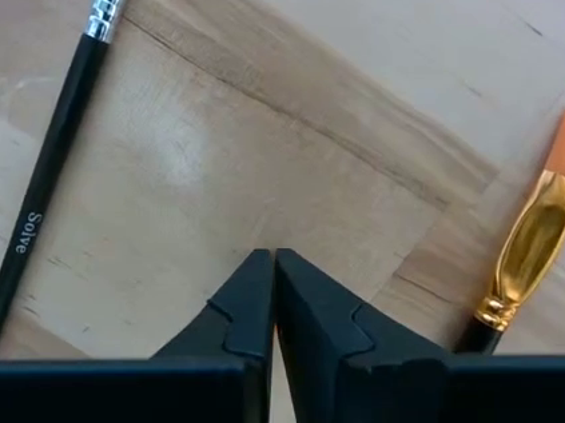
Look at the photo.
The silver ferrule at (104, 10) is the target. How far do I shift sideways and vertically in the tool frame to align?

left by 4.1 cm; up by 6.1 cm

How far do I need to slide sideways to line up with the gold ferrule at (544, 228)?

right by 6.1 cm

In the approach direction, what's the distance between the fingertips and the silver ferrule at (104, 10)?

1.2 cm

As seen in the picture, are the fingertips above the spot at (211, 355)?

yes

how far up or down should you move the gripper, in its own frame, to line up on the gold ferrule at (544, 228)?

up by 1.3 cm

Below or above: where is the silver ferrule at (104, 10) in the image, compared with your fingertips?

above

